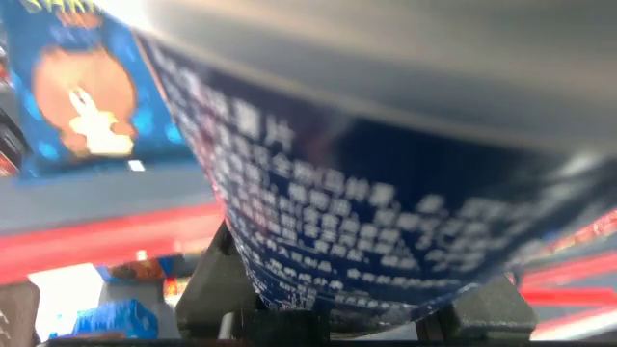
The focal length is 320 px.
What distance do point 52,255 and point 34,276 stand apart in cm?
3.2

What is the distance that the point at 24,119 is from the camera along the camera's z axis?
269 mm

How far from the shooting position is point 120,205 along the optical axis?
0.285m

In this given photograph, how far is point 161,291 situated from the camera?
631 mm

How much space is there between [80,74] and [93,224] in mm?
126

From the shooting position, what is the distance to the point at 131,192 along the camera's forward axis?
0.297m

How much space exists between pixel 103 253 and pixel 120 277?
0.415 metres

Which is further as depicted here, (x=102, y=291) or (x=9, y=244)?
(x=102, y=291)

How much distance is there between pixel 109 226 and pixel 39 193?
0.085 m

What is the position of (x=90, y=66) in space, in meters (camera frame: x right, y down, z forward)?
(-0.176, -0.090, 0.249)

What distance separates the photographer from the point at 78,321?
50.0cm

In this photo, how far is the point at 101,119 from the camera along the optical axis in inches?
10.35

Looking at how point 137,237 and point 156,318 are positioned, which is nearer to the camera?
point 137,237

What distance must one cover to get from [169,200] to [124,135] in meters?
0.069

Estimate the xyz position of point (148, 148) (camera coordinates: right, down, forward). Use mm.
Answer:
(-148, -27, 287)

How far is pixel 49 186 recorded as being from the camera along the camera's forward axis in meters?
0.299

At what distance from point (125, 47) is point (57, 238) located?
17.1 cm

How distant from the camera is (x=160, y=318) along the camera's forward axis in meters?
0.608

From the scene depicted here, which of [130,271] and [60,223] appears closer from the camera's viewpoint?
[60,223]

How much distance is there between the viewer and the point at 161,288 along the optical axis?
2.077 ft

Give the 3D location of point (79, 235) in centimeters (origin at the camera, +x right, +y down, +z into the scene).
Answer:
(-19.9, 5.0, 26.9)
